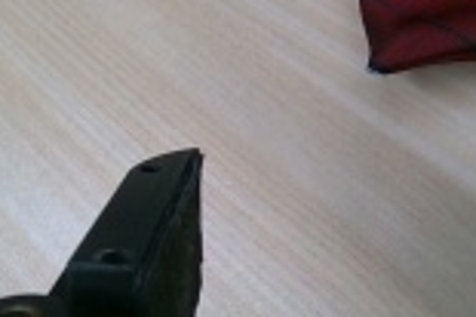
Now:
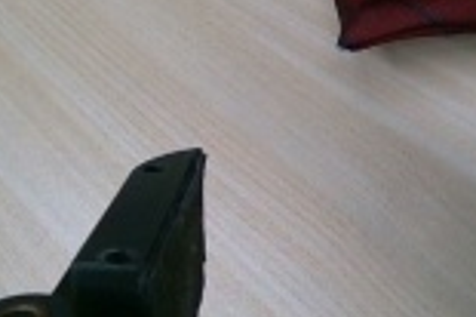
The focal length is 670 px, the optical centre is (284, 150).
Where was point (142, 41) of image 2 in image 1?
[146, 52]
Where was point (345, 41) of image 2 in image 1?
[376, 64]
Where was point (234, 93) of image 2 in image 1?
[249, 112]
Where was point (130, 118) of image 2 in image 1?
[134, 136]
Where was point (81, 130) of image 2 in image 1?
[79, 148]
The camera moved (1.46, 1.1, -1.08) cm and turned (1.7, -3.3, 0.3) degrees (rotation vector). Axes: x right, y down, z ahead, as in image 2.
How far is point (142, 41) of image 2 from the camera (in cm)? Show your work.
Same point in image 1: (146, 52)
Lens distortion: small
Corrected for the turn = (146, 52) rotated by (-1.7, 3.3, -0.3) degrees = (186, 74)
Shift in x = 186 - 142 = 44 px
Pixels from centre = 186 - 284 = -98 px
Depth = (focal length · move right - pixels from centre · move ahead) / shift = (670 · 1.46 - (-98) · (-1.08)) / 44 = (978.2 - 105.84) / 44 = 872.36 / 44 = 19.8 cm
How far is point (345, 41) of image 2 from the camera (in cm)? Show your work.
Same point in image 1: (376, 64)
Lens distortion: small
Corrected for the turn = (376, 64) rotated by (-1.7, 3.3, -0.3) degrees = (415, 83)
Shift in x = 415 - 345 = 70 px
Pixels from centre = 415 - 284 = 131 px
Depth = (focal length · move right - pixels from centre · move ahead) / shift = (670 · 1.46 - 131 · (-1.08)) / 70 = (978.2 - (-141.48)) / 70 = 1119.68 / 70 = 16.0 cm
